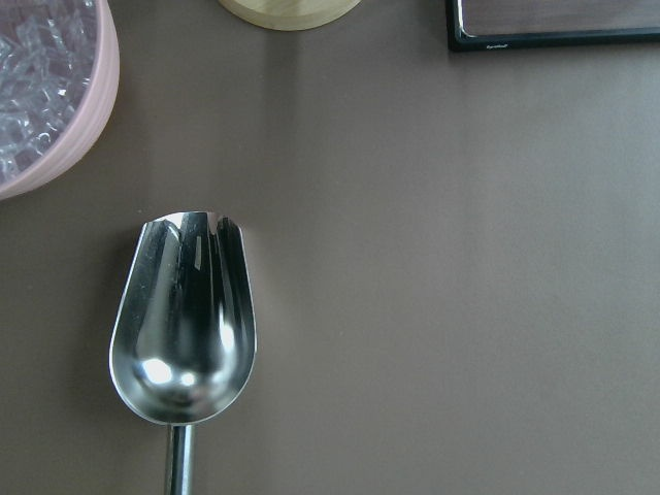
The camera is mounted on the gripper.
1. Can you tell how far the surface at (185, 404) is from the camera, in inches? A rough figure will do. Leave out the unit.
13
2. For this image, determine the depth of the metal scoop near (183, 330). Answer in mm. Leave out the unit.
334
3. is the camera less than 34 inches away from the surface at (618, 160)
yes
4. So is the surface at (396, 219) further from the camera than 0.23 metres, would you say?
yes
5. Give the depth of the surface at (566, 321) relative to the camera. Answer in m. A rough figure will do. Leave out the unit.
0.37
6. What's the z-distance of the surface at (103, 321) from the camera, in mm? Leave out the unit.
358
